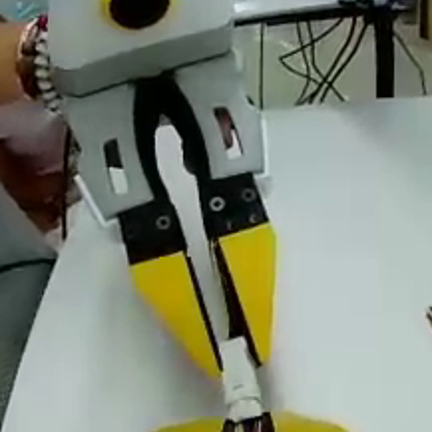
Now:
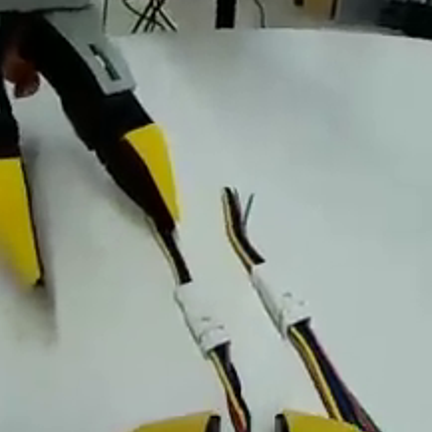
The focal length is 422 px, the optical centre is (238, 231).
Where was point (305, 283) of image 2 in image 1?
out of view
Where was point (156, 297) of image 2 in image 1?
[410, 411]
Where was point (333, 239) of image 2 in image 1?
out of view
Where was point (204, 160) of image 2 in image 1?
[423, 268]
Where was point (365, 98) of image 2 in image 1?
out of view
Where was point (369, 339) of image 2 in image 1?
out of view
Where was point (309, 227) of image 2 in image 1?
out of view
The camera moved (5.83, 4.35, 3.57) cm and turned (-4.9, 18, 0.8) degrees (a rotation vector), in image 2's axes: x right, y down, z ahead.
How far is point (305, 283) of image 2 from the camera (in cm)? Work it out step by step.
Match in image 1: out of view, so can't triangulate
Estimated depth ≈ 18.1 cm
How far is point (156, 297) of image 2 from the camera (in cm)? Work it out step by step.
Match in image 1: (410, 411)
Lens distortion: too large to triangulate
Estimated depth ≈ 17.0 cm
